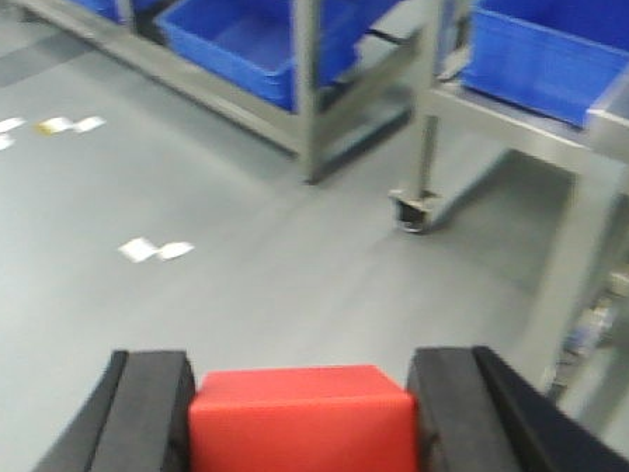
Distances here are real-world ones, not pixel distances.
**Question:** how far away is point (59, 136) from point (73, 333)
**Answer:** 0.68 m.

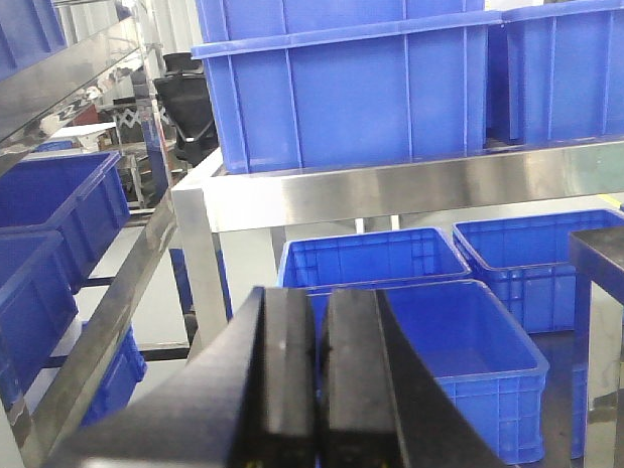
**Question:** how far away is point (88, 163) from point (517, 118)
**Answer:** 0.97 m.

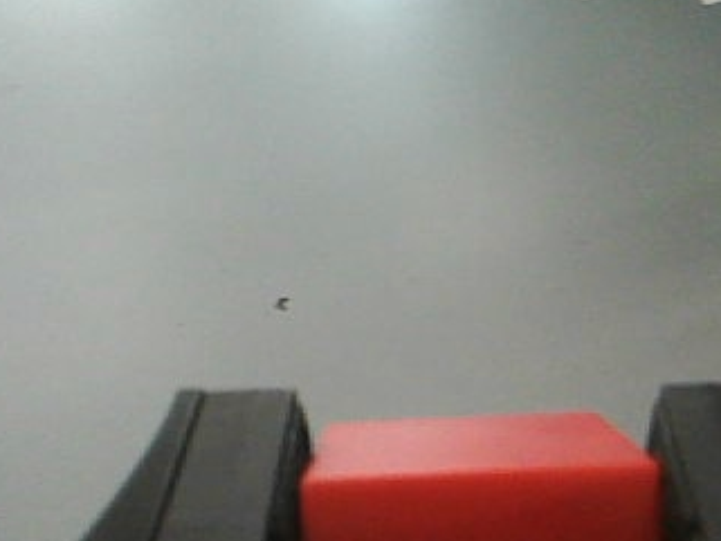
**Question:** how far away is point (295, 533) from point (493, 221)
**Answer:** 1.45 m.

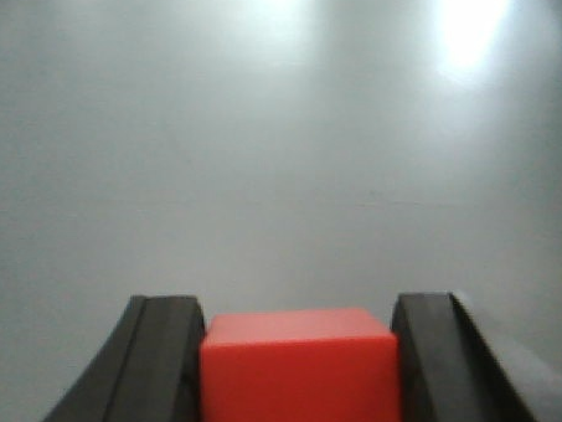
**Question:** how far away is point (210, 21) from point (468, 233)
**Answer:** 1.23 m.

